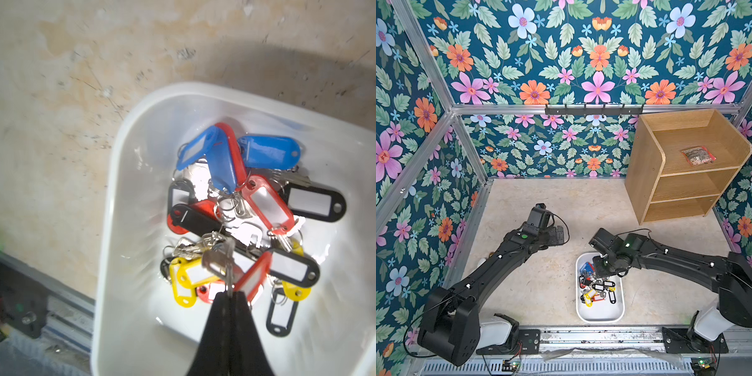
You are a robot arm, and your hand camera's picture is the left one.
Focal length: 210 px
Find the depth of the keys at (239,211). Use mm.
163 millimeters
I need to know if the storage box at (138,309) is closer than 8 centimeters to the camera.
nope
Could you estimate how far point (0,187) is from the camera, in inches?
10.8 inches
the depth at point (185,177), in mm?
175 millimeters
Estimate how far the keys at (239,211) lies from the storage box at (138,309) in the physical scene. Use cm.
13.3 centimeters
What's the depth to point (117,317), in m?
0.178 meters
